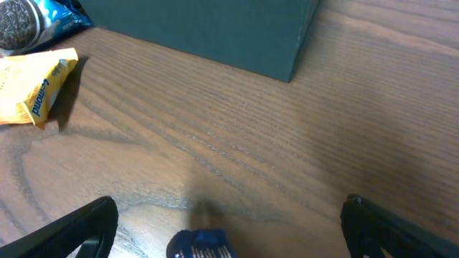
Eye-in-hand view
If a robot sorting these two by position mixed up its rule and ordered them right-to-left instead of left-to-right, which comes first, the blue wrapper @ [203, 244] or the Oreo packet @ [37, 21]?
Answer: The blue wrapper.
Reading this photo left to right like a line of text, which comes first, the blue wrapper or the Oreo packet @ [37, 21]?
Answer: The Oreo packet.
Suppose you tipped the photo onto its side so its top edge faced right. Which of the small yellow packet @ [34, 72] or the blue wrapper would sit nearer the left edge?
Answer: The blue wrapper.
Compared with the spot now at the image centre, does the small yellow packet @ [34, 72] slip out of the picture earlier or later when the camera turns right?
Answer: Earlier.
To stretch a string straight from the camera to one object, which needs the shorter string, the blue wrapper or the small yellow packet @ [34, 72]?
Answer: The blue wrapper.
Which of the blue wrapper or the Oreo packet @ [37, 21] would a wiper moving downward from the image's top border reach sooner?
Answer: The Oreo packet.
